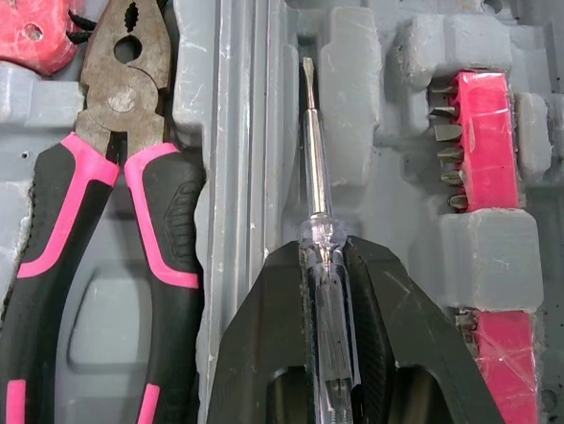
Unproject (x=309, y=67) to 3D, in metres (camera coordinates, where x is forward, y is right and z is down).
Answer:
(0.121, 0.009, -0.047)

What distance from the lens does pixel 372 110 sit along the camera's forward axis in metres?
0.120

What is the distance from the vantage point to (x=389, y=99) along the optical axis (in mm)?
125

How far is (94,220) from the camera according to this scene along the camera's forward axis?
112mm

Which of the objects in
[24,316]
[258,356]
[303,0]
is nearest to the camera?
[258,356]

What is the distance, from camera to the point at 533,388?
0.350 ft

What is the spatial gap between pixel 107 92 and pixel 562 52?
155mm

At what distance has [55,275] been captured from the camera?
106 mm

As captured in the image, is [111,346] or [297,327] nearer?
[297,327]

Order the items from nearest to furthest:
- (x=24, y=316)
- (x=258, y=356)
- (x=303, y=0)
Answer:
1. (x=258, y=356)
2. (x=24, y=316)
3. (x=303, y=0)

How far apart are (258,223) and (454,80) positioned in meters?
0.081

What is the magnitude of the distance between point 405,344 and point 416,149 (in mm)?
78

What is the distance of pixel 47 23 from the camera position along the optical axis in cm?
11.7

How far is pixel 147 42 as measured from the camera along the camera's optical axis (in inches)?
4.67

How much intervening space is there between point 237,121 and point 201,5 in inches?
1.69

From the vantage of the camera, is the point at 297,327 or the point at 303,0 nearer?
the point at 297,327

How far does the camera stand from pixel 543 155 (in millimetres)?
118

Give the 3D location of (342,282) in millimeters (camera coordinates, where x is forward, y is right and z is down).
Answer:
(87, 14, 16)

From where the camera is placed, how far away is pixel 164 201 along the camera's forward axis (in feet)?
0.355

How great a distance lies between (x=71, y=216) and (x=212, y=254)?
4.1 cm

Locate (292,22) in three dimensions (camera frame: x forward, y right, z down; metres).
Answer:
(0.127, 0.004, -0.065)
